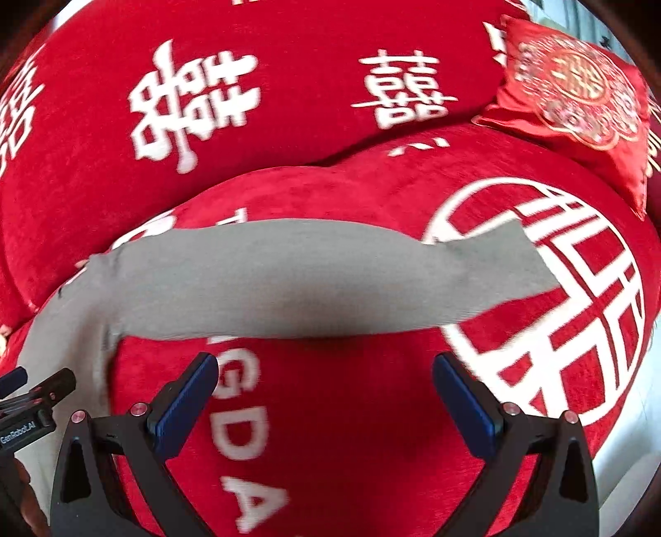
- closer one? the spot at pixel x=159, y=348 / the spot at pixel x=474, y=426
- The spot at pixel x=474, y=426
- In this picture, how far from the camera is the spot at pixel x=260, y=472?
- 0.109 metres
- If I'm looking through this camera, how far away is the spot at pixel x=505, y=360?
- 0.136 metres
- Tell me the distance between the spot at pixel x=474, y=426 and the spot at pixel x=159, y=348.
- 0.210 metres
